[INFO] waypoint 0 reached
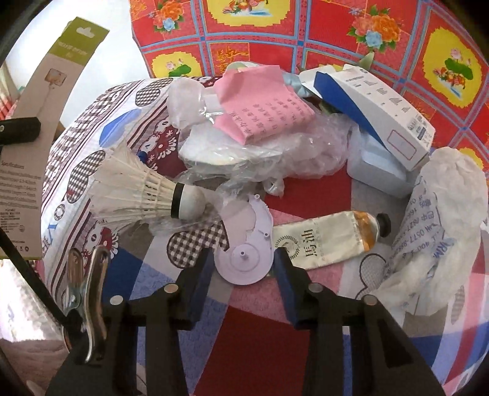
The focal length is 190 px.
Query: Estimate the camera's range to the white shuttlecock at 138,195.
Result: 4.5 inches
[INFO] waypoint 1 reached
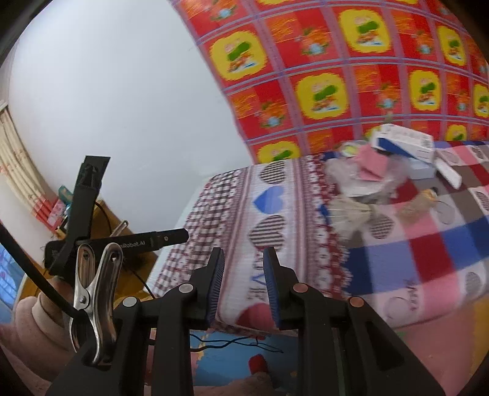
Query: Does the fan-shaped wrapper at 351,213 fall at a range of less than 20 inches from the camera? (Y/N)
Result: Y
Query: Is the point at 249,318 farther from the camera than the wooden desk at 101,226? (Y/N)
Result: N
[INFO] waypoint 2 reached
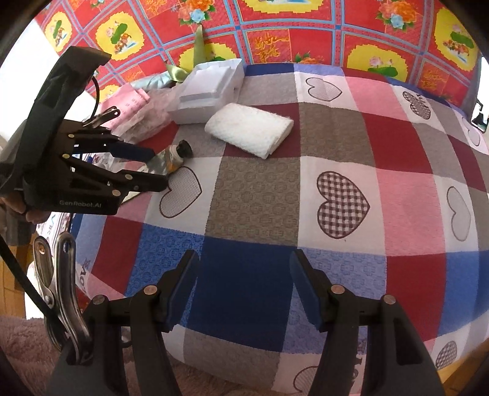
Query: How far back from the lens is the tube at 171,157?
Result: 7.2 inches
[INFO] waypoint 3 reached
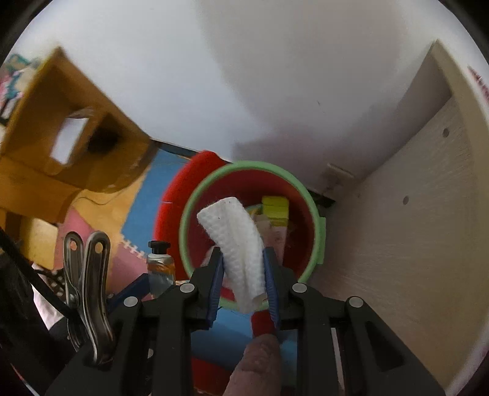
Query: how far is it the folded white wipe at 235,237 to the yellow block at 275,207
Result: 10.7 inches
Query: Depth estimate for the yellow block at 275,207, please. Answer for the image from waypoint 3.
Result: 15.1 inches
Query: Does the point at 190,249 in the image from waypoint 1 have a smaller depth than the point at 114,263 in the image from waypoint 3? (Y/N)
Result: Y
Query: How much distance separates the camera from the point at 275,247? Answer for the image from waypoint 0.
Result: 5.2 inches
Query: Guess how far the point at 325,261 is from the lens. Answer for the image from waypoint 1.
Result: 10.0 inches
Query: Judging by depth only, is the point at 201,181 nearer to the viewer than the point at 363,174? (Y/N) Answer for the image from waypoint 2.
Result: N
